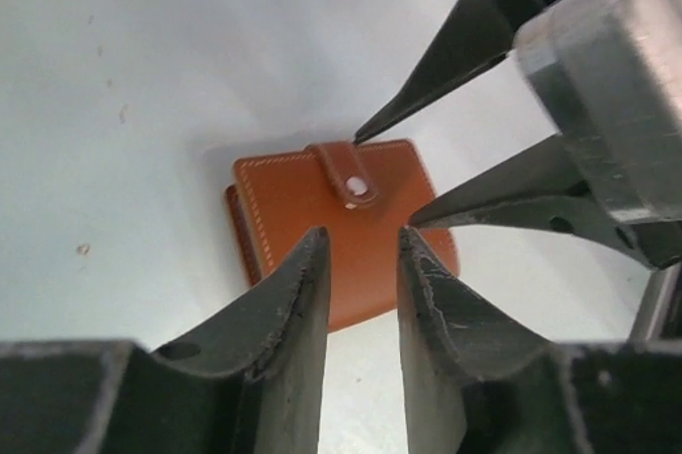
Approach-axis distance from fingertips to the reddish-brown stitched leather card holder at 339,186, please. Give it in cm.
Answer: 7 centimetres
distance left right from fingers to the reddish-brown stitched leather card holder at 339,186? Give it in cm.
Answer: 1 centimetre left
